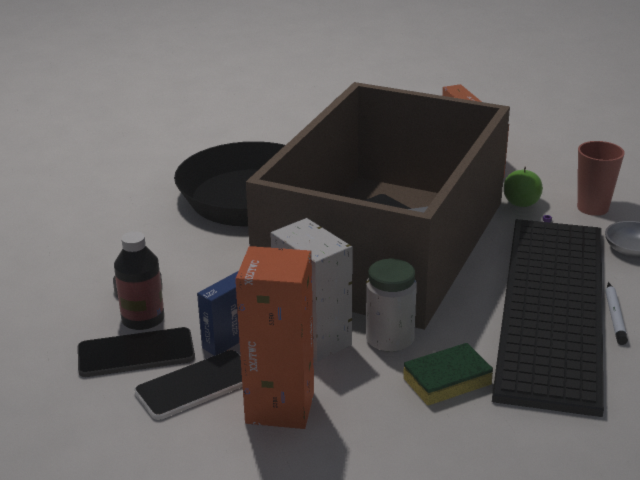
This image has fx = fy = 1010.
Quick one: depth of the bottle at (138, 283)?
About 1.32 metres.
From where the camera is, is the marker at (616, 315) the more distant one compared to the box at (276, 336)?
Yes.
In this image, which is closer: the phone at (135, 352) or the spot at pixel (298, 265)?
The spot at pixel (298, 265).
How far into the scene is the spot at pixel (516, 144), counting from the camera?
About 1.83 metres.
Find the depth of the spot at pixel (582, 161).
About 1.57 metres.
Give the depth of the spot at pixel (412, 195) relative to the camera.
About 1.67 metres.
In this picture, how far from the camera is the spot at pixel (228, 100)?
About 2.02 metres.
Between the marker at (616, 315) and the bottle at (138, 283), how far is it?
About 0.63 metres.
